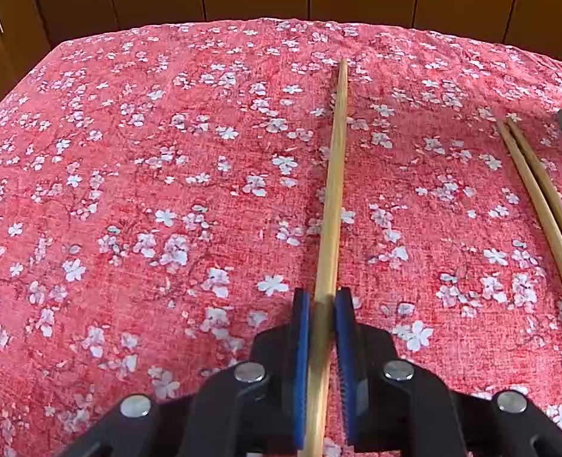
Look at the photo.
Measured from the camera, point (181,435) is 7 cm away.
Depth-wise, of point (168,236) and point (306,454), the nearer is point (306,454).
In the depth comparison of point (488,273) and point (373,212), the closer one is point (488,273).
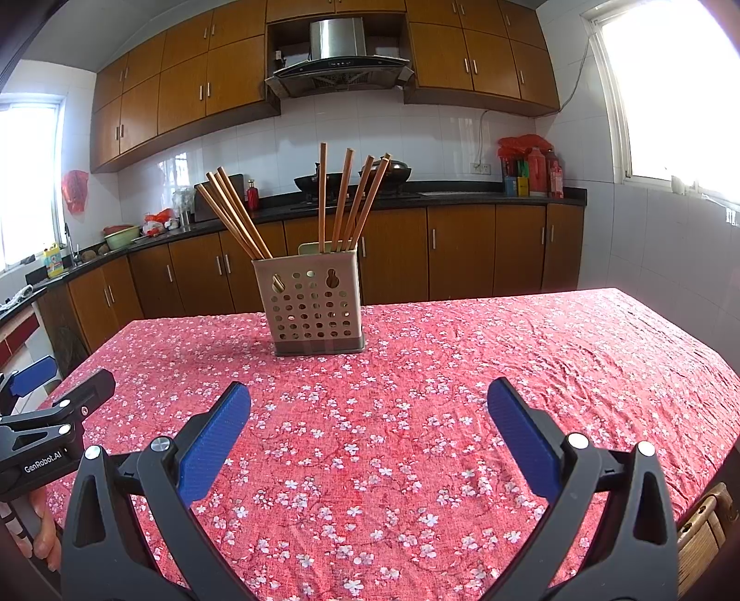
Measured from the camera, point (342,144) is 177 cm away.
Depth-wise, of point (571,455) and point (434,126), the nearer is point (571,455).
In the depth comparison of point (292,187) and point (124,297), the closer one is point (124,297).
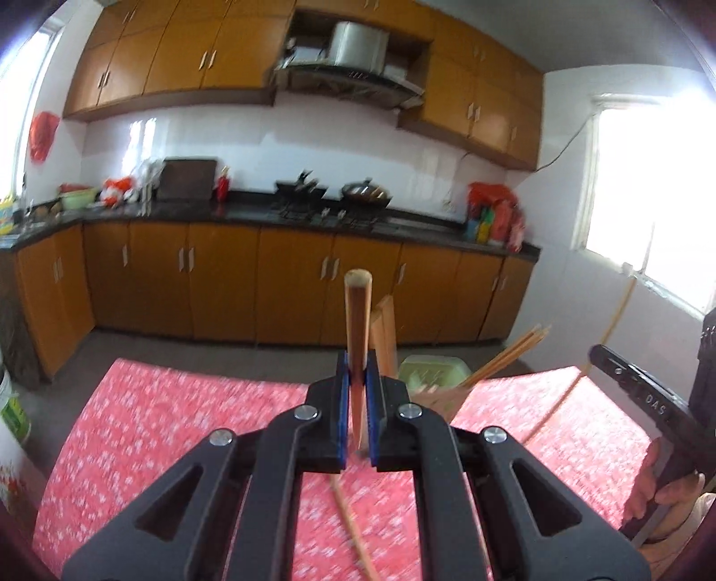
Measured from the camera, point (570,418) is 45 cm away.
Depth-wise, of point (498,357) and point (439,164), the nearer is point (498,357).
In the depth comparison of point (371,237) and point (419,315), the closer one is point (371,237).
